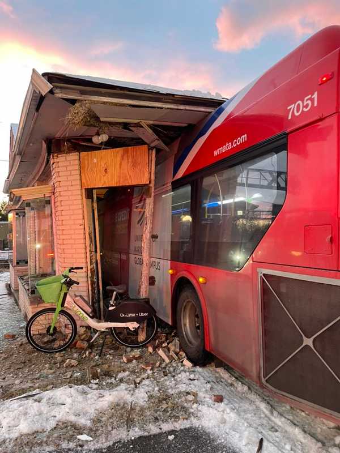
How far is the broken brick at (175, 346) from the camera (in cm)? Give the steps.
Edges: (175, 338), (175, 353)
Real size ≈ 22.0 cm
Size in pixels = 353 − 338 = 15 px
Focal length ≈ 300 px
Depth = focal length × real size / size in pixels = 300 × 22.0 / 15 = 440.0 cm
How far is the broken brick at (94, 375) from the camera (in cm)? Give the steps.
Edges: (93, 366), (93, 382)
Real size ≈ 19.3 cm
Size in pixels = 382 − 366 = 16 px
Depth = focal length × real size / size in pixels = 300 × 19.3 / 16 = 361.9 cm
